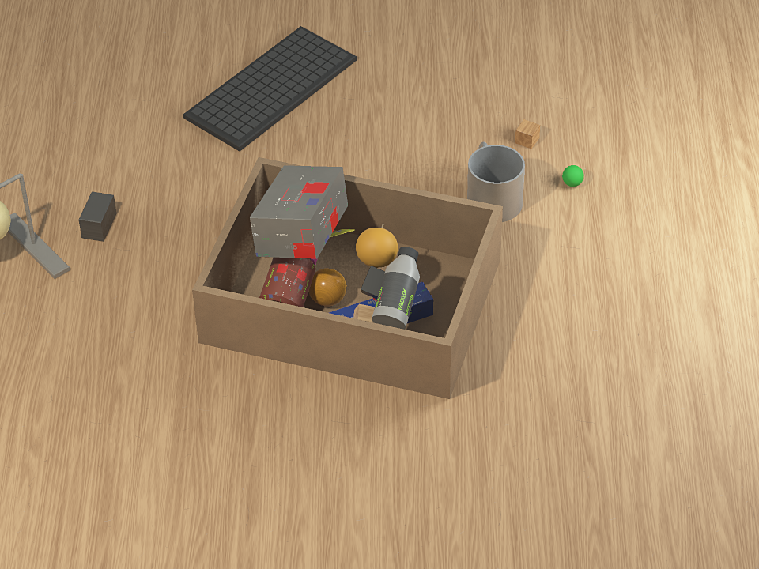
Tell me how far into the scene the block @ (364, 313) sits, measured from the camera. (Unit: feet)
about 10.1 feet

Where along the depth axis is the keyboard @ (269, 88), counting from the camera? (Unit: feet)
about 11.5 feet

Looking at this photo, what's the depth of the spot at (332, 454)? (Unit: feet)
about 9.8 feet

